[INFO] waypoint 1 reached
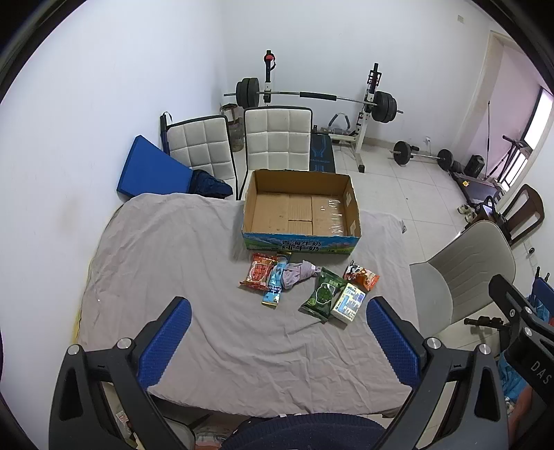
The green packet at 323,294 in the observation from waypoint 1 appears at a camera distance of 53.0 cm.
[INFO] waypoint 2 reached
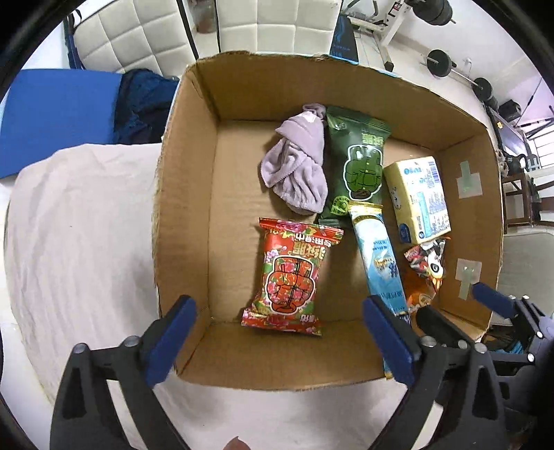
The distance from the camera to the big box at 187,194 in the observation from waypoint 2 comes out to 16.1 cm.
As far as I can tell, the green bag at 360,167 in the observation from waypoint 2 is 18.9 cm from the camera.
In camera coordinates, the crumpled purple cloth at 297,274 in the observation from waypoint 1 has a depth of 55.0 cm.
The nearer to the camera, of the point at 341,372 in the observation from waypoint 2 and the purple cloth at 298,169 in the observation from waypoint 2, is the point at 341,372 in the observation from waypoint 2.
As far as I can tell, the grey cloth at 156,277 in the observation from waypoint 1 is 53.9 cm from the camera.
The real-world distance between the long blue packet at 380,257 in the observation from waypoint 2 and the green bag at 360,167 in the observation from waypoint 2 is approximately 8.8 cm.
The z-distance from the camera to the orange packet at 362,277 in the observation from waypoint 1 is 55.1 cm.
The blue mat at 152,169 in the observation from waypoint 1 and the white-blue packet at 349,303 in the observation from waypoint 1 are 94.5 cm apart.
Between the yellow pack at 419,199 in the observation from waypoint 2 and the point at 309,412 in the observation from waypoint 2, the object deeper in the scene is the point at 309,412 in the observation from waypoint 2.
